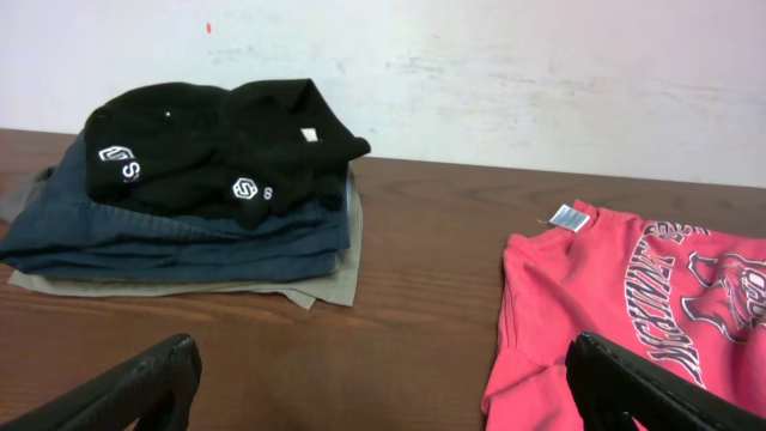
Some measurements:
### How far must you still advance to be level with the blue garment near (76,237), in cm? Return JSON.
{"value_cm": 18}

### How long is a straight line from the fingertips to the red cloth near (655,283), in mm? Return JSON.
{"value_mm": 412}

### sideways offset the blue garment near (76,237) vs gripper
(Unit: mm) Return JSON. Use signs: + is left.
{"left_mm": 227}

